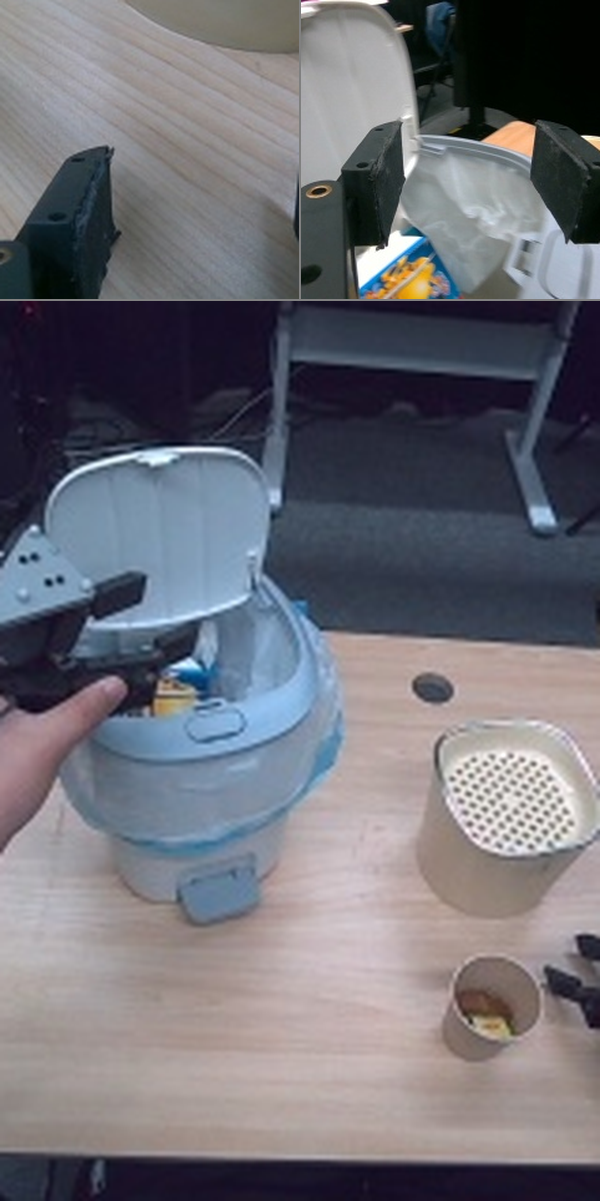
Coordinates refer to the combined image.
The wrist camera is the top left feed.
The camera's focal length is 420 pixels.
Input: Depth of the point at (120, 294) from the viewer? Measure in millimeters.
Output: 101 mm.
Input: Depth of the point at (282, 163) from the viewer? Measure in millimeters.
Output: 118 mm.
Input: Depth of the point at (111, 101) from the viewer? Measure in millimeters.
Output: 131 mm.
